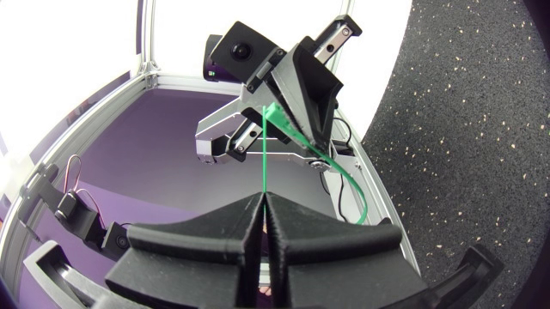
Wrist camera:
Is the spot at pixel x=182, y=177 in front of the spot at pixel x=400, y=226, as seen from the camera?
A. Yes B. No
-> B.
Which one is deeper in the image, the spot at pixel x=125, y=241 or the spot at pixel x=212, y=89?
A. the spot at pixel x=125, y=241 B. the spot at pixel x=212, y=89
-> B.
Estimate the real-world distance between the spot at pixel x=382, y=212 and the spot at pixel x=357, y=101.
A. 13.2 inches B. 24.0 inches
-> A.
